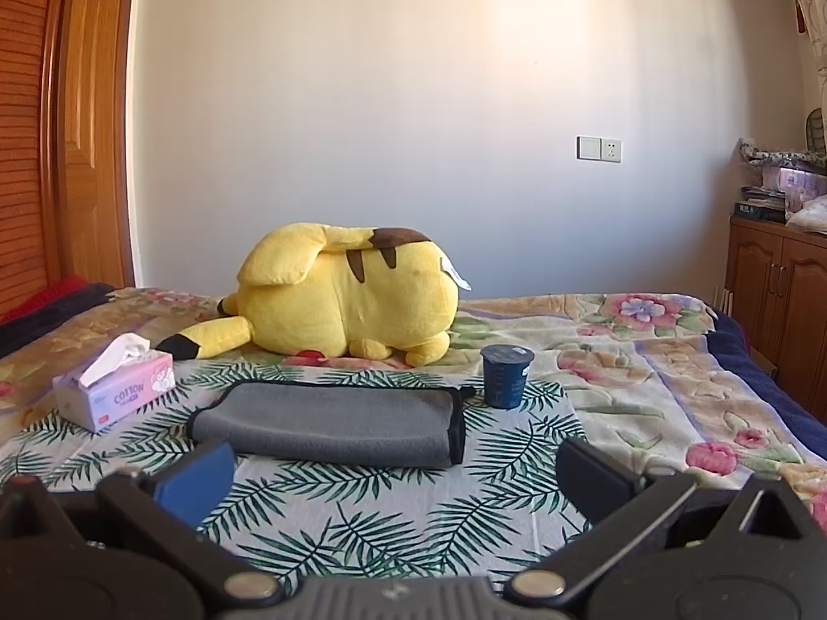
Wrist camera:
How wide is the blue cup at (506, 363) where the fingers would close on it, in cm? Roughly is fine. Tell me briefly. Edge to edge, the blue cup at (506, 363) spans 5 centimeters.
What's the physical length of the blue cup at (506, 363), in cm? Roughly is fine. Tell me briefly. At its longest, the blue cup at (506, 363) measures roughly 8 centimeters.
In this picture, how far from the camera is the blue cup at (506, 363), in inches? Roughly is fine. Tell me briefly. The camera is separated from the blue cup at (506, 363) by 23 inches.
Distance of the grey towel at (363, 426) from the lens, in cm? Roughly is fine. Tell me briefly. Measured from the camera, the grey towel at (363, 426) is 53 centimeters away.
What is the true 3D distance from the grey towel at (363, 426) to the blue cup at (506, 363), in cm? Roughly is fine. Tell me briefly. distance from the grey towel at (363, 426) to the blue cup at (506, 363) is roughly 19 centimeters
